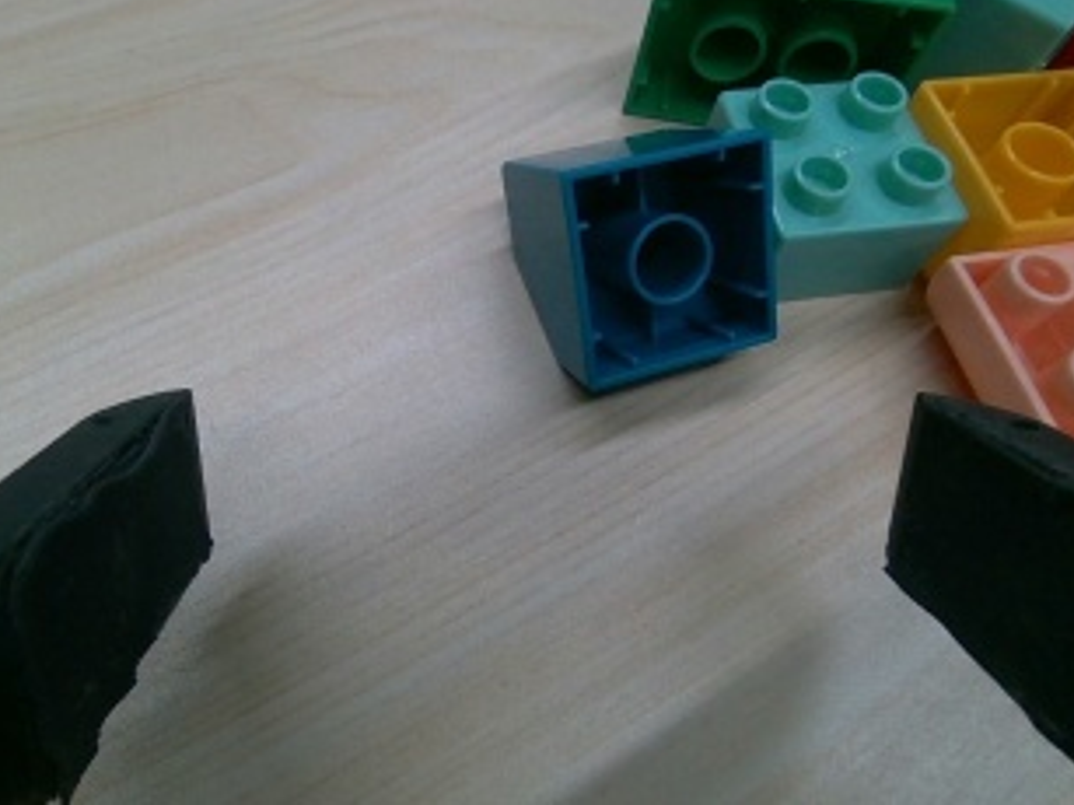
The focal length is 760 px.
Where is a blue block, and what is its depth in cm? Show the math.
Position in the image: (869, 204)
Edge pixels: (807, 85), (889, 286)
Apparent size = sqrt((889 - 807)**2 + (286 - 85)**2) = 217 px
True size ~ 3.6 cm
Distance = focal length * true size / apparent size = 760 * 3.6 / 217 = 12.6 cm
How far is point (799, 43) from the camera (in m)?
0.131
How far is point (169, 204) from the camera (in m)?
0.136
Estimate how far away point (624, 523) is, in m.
0.111
